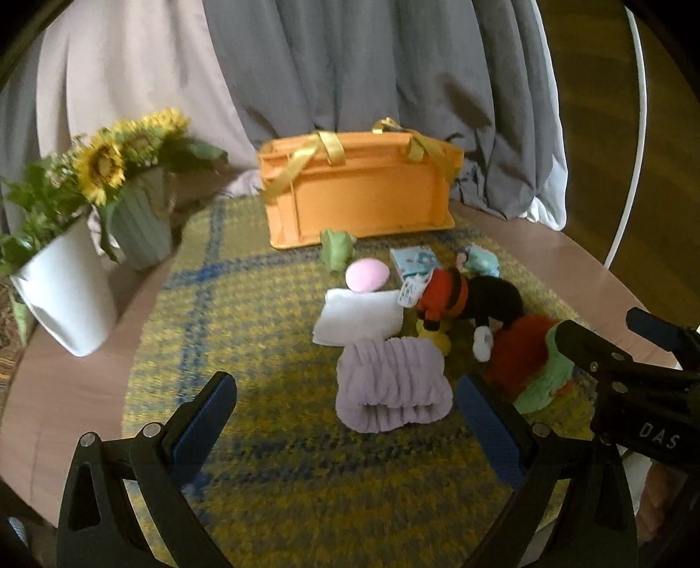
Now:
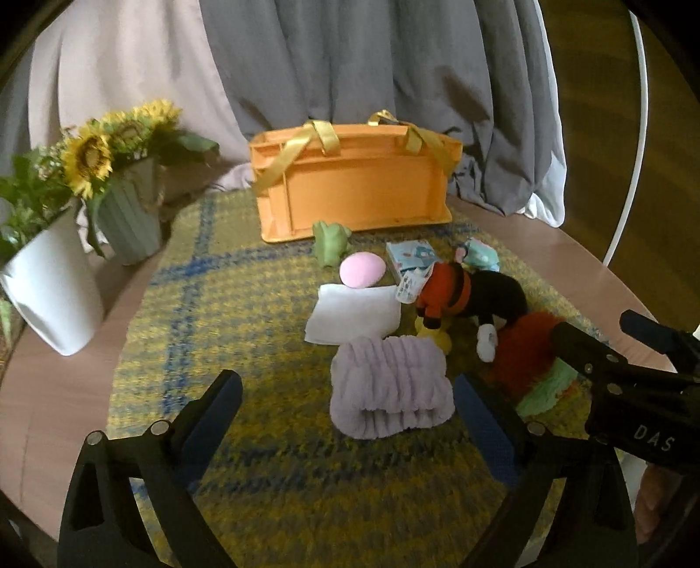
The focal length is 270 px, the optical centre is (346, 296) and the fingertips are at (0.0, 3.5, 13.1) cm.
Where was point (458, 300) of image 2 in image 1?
[455, 304]
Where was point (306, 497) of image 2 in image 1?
[312, 486]
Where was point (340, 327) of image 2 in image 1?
[345, 329]
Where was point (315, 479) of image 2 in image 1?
[321, 470]
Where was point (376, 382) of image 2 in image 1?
[378, 381]
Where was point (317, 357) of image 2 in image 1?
[324, 357]
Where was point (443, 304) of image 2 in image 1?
[442, 308]
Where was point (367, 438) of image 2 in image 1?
[370, 432]
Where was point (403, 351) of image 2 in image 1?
[403, 352]
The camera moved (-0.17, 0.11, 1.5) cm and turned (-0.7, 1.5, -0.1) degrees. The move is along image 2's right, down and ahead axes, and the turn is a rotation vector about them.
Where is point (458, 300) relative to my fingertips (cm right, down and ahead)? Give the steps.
In image 1: (455, 304)
Lens distortion: small
With the camera's turn undone = (455, 304) rotated by (0.7, -1.5, 0.1) degrees = (447, 301)
Shift in x = 447 - 458 = -11 px
Pixels from centre = 447 - 346 = 101 px
Depth = (focal length * move right - pixels from centre * move ahead) / shift = (270 * (-0.17) - 101 * 1.5) / (-11) = (-45.9 - 151.5) / (-11) = -197.4 / (-11) = 17.9 cm
Right of the camera: about 7.9 cm
Down from the camera: about 0.2 cm
From the fingertips = (right, down, depth) - fingertips = (7.9, 0.2, 17.9) - (0.0, 3.5, 13.1) = (7.9, -3.3, 4.8) cm
Would the fingertips close on that exact spot? no
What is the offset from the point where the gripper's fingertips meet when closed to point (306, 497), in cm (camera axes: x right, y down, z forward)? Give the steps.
In image 1: (312, 486)
Lens distortion: too large to triangulate
Estimated depth: about 12.8 cm
Right of the camera: about -2.4 cm
Down from the camera: about 12.1 cm
From the fingertips = (right, down, depth) - fingertips = (-2.4, 12.1, 12.8) - (0.0, 3.5, 13.1) = (-2.4, 8.6, -0.3) cm
Would the fingertips close on that exact spot? no
